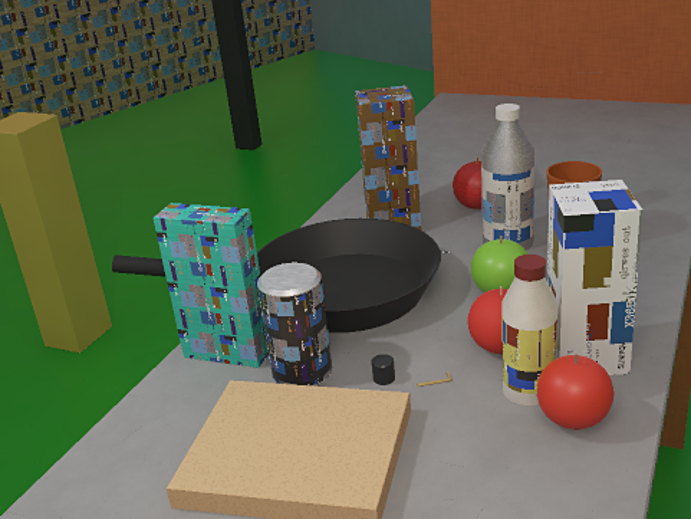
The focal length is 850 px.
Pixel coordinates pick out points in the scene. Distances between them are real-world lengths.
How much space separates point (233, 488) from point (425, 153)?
856 millimetres

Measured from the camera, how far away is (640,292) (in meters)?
1.013

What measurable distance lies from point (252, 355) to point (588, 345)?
0.360m

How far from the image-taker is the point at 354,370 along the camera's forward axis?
3.048 feet

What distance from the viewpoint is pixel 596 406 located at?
774 millimetres

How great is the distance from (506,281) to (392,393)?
0.232 meters

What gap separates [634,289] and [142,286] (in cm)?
225.3

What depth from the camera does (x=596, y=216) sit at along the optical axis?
31.15 inches

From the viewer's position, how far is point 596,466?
76.2 cm

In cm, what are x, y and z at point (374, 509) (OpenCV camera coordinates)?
(2.4, 20.9, 71.0)

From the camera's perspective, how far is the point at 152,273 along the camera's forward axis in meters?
1.061

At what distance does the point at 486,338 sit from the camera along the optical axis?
35.46 inches

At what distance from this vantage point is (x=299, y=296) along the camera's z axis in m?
0.852

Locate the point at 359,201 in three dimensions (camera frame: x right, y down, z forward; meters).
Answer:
(0.022, -0.089, 1.320)

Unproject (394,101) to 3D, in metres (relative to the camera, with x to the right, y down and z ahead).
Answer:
(0.064, -0.207, 1.112)

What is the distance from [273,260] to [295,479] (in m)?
0.414

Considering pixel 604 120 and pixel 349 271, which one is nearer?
pixel 349 271

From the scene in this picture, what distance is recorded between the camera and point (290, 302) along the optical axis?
85.3 centimetres

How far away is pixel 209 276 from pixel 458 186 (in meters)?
0.462
